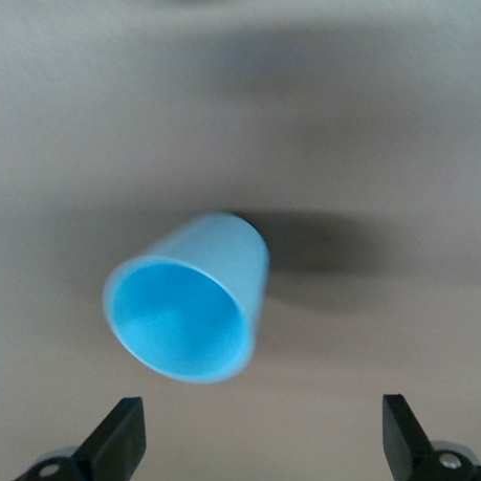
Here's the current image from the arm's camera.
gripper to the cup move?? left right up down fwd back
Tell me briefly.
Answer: 5.8cm left, 1.7cm up and 9.8cm forward in the gripper frame.
